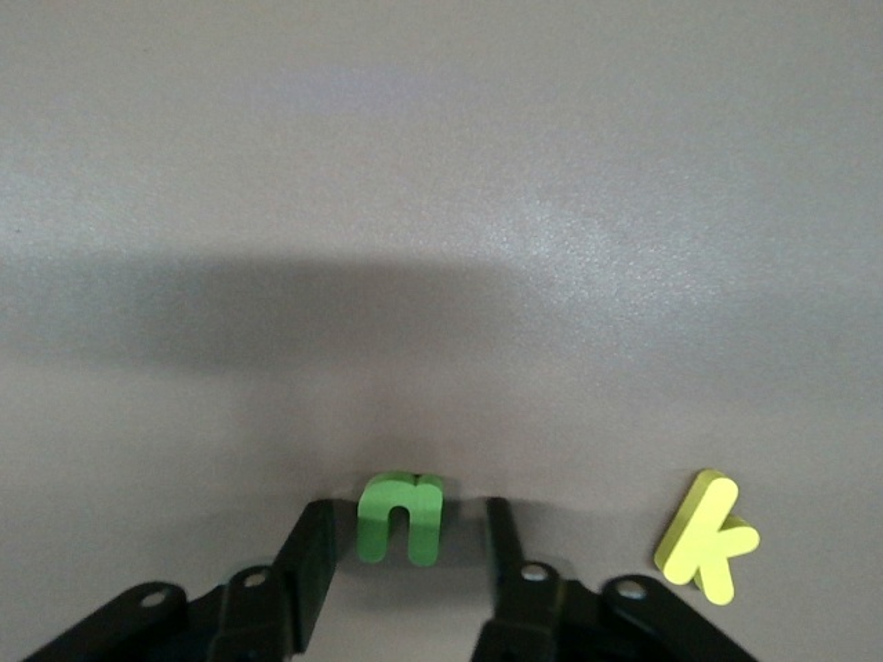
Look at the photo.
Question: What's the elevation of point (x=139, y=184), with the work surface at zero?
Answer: about 0.0 cm

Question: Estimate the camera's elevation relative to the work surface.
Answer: about 14.9 cm

